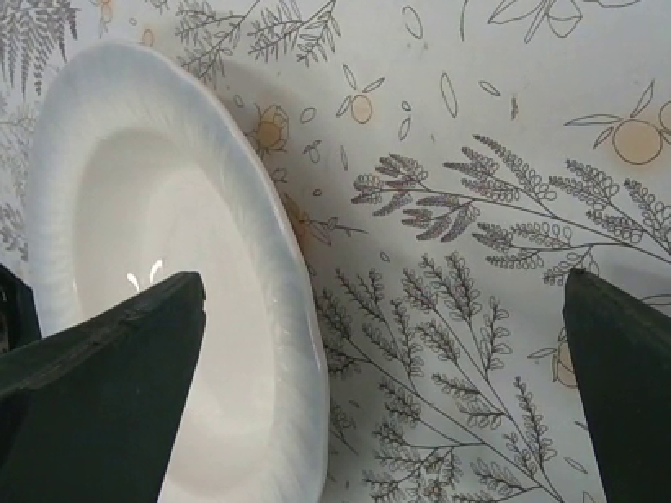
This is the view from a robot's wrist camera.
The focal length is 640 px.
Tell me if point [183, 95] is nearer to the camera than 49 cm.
Yes.
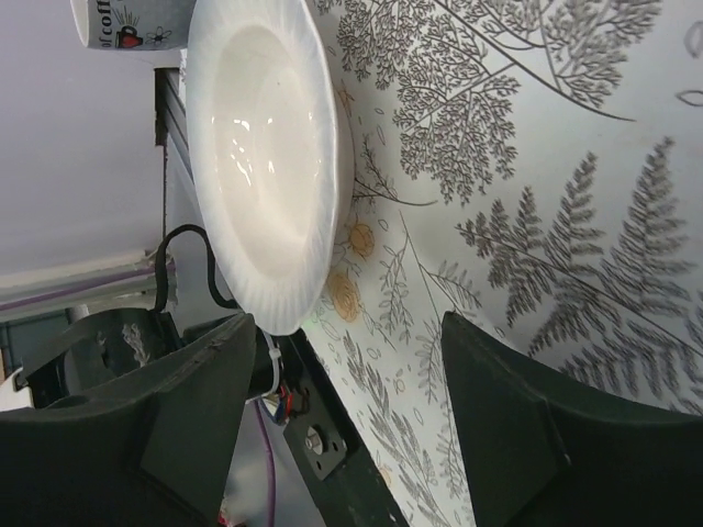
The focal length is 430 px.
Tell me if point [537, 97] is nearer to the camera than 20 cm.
Yes.
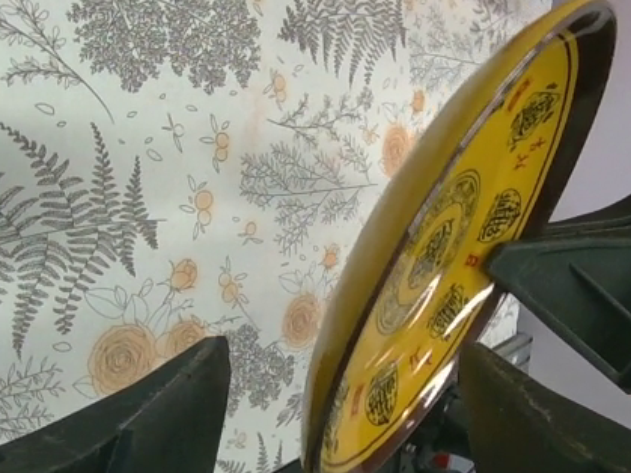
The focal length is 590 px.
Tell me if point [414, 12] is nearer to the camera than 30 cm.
No.
